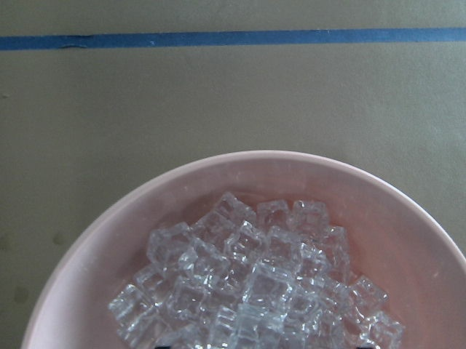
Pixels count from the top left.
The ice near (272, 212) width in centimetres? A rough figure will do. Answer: 2
